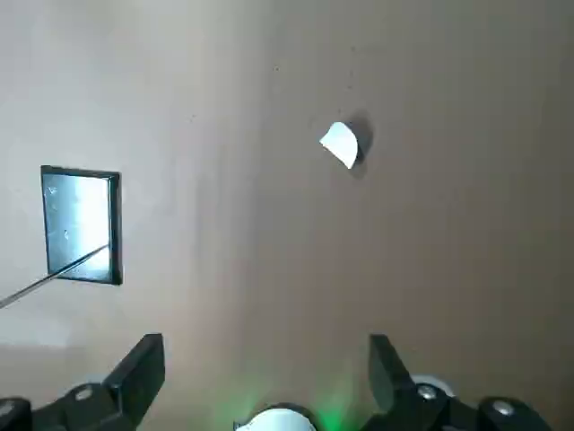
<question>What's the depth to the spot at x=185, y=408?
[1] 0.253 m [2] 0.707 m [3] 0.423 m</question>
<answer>[2] 0.707 m</answer>
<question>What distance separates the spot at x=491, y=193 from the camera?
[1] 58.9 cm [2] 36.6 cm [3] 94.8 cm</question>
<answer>[1] 58.9 cm</answer>
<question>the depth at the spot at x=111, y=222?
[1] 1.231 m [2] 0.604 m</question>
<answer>[2] 0.604 m</answer>
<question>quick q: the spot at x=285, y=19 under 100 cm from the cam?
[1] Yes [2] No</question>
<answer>[1] Yes</answer>
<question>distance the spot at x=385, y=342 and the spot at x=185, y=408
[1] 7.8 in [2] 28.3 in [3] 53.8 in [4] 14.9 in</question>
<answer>[2] 28.3 in</answer>
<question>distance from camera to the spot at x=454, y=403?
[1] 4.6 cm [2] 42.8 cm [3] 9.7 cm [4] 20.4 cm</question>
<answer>[3] 9.7 cm</answer>
